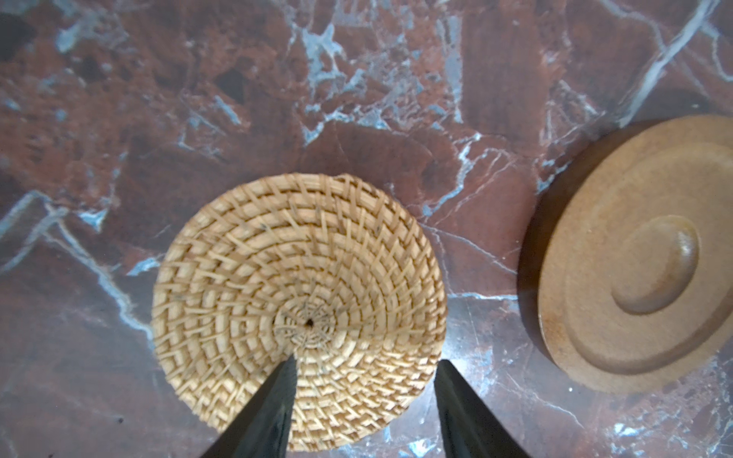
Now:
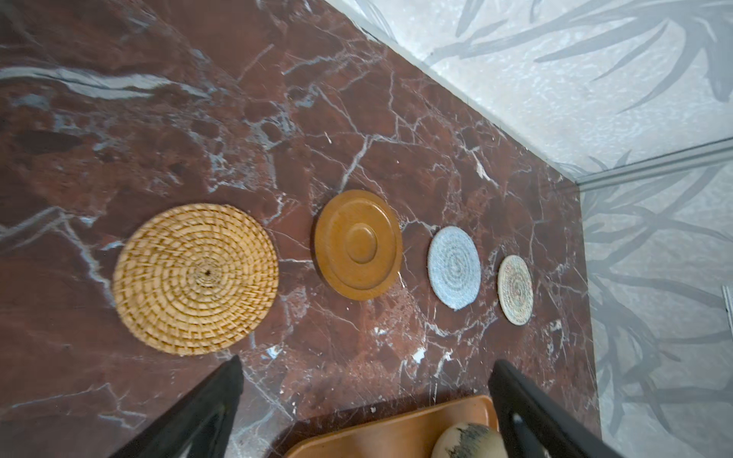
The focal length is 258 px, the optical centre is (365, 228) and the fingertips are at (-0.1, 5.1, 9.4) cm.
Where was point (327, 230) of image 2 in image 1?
[577, 239]
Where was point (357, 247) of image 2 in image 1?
[639, 274]
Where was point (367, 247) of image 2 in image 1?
[667, 273]
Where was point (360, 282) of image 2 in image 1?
[625, 355]
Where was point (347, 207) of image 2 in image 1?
[647, 173]
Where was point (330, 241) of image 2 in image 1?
[579, 264]
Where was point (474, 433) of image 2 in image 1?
out of view
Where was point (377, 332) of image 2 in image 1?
[619, 432]
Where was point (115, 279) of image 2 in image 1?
[155, 335]
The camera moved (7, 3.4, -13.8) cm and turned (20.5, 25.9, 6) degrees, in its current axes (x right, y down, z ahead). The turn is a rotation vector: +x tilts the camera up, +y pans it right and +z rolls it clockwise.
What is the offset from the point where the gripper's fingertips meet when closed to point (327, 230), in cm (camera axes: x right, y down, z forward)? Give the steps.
Match in image 1: (577, 239)
Lens distortion: small
With the camera's turn undone = (577, 239) rotated by (-20.5, -25.9, -6) degrees = (438, 311)
Shift in x = 438 - 327 = 111 px
Pixels from centre = 438 - 365 = 73 px
Depth = (focal length * move right - pixels from centre * move ahead) / shift = (258 * 7 - 73 * (-13.8)) / 111 = (1806 - (-1007.4)) / 111 = 2813.4 / 111 = 25.3 cm
Right of the camera = (x - centre x) * depth / focal length = (327 - 365) * 25.3 / 258 = -3.7 cm
Down from the camera = (y - centre y) * depth / focal length = (230 - 228) * 25.3 / 258 = 0.2 cm
Offset = (right, down, depth) - fingertips = (-3.7, 0.2, 25.3) - (-0.1, 5.1, 9.4) = (-3.6, -4.9, 15.9) cm
If I closed now, would that point be between the fingertips? no
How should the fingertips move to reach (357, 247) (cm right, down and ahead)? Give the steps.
Match in image 1: (639, 274)
Lens distortion: small
With the camera's turn undone = (639, 274) rotated by (-20.5, -25.9, -6) degrees = (483, 332)
Shift in x = 483 - 357 = 126 px
Pixels from centre = 483 - 365 = 118 px
Depth = (focal length * move right - pixels from centre * move ahead) / shift = (258 * 7 - 118 * (-13.8)) / 126 = (1806 - (-1628.4)) / 126 = 3434.4 / 126 = 27.3 cm
Right of the camera = (x - centre x) * depth / focal length = (357 - 365) * 27.3 / 258 = -0.8 cm
Down from the camera = (y - centre y) * depth / focal length = (247 - 228) * 27.3 / 258 = 2.0 cm
Offset = (right, down, depth) - fingertips = (-0.8, 2.0, 27.3) - (-0.1, 5.1, 9.4) = (-0.7, -3.1, 17.9) cm
If I closed now, would that point be between the fingertips? no
